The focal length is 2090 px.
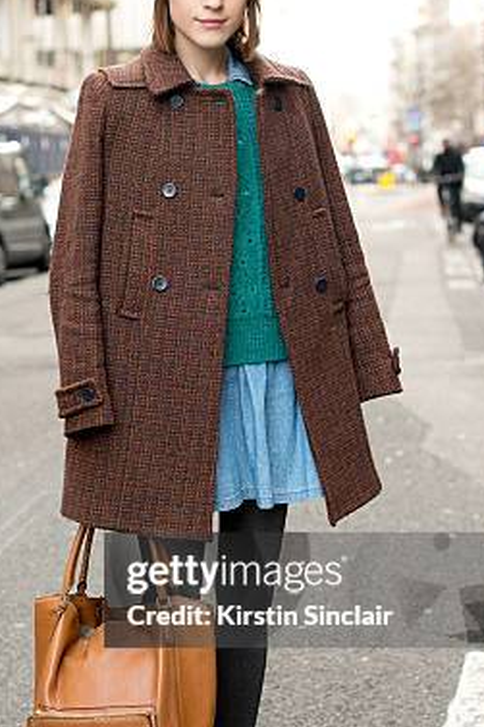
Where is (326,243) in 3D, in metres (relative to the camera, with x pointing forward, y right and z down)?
(3.98, 0.16, -0.23)

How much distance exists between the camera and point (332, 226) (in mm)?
4029

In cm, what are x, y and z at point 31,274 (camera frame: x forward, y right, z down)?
(3108, -314, -132)

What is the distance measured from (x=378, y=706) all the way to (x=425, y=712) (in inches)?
5.5

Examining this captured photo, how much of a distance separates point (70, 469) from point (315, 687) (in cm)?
195

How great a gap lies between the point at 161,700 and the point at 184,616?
158 mm

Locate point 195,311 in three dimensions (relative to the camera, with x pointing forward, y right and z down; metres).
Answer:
(3.85, -0.09, -0.10)

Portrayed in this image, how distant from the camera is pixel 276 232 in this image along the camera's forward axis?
12.8 feet

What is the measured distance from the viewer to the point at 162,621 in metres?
3.69

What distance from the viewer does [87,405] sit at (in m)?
3.81

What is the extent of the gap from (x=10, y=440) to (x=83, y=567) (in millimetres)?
7315

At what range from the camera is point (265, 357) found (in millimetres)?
3921

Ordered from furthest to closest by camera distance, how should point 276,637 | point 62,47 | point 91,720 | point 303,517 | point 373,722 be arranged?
point 62,47 → point 303,517 → point 276,637 → point 373,722 → point 91,720

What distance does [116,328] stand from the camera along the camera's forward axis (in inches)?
152

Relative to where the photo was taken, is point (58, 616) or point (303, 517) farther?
point (303, 517)

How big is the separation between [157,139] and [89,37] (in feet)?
237

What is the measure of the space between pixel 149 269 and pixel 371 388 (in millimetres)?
542

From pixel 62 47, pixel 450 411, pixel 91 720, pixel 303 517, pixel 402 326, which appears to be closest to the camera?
pixel 91 720

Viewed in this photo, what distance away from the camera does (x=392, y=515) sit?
837 cm

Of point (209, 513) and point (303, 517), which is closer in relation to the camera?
point (209, 513)

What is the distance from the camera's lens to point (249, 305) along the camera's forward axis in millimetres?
3904

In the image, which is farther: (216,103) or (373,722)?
(373,722)

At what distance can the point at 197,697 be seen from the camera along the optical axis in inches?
146
